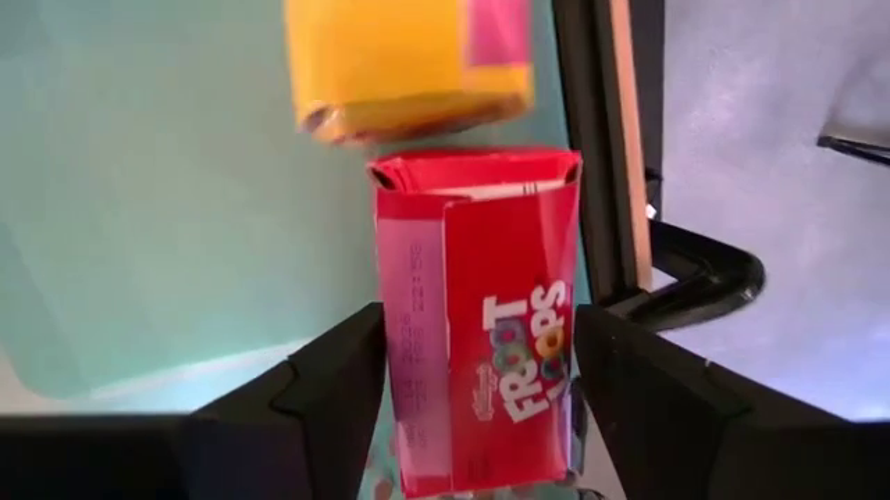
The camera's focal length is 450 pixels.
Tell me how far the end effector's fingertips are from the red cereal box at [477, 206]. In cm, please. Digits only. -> 3.7
